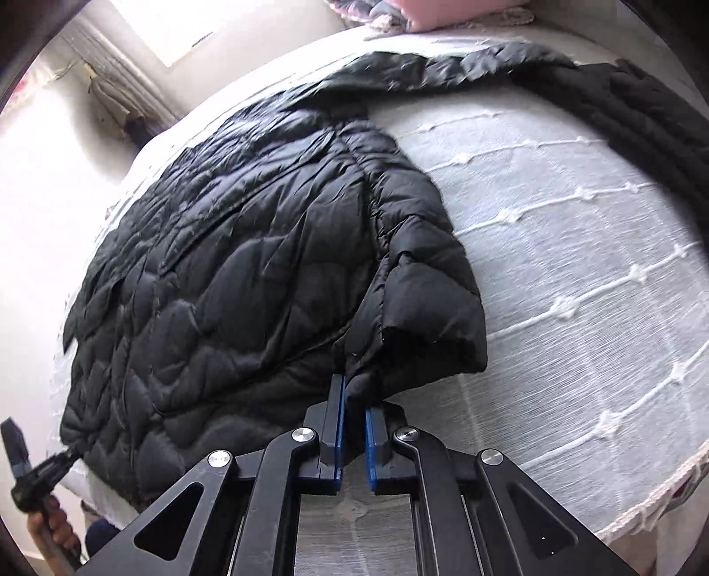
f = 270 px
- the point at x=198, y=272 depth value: 19 cm
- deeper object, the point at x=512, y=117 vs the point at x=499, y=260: the point at x=512, y=117
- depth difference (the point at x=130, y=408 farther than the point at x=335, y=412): 8 cm
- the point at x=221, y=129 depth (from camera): 44 cm
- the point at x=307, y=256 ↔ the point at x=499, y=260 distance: 12 cm
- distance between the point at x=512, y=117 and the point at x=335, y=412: 31 cm
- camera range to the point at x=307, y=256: 16 cm
